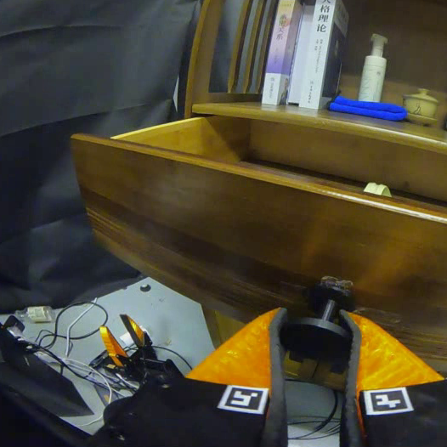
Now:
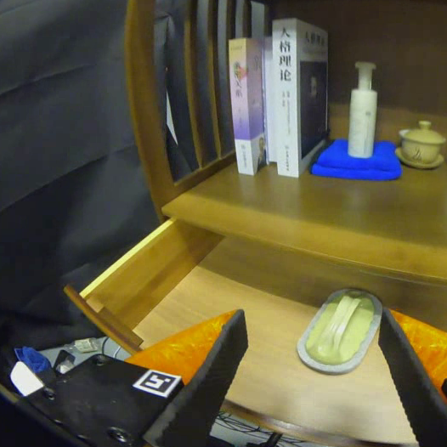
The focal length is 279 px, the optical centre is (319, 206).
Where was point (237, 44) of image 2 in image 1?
[287, 2]
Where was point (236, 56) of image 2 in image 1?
[284, 10]
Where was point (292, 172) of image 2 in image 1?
[312, 105]
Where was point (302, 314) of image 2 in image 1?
hidden
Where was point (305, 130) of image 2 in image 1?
[327, 76]
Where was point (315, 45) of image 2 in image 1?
[342, 19]
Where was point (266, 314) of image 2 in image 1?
hidden
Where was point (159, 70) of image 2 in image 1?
[178, 42]
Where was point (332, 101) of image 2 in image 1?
[343, 72]
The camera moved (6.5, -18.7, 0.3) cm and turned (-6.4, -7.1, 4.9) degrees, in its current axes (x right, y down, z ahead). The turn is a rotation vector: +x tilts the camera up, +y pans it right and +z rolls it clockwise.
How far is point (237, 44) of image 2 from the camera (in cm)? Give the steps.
In image 1: (287, 2)
Lens distortion: too large to triangulate
Depth by eye ≈ 32.1 cm
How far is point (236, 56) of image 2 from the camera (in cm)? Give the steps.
In image 1: (284, 10)
Lens distortion: too large to triangulate
Depth by eye ≈ 33.3 cm
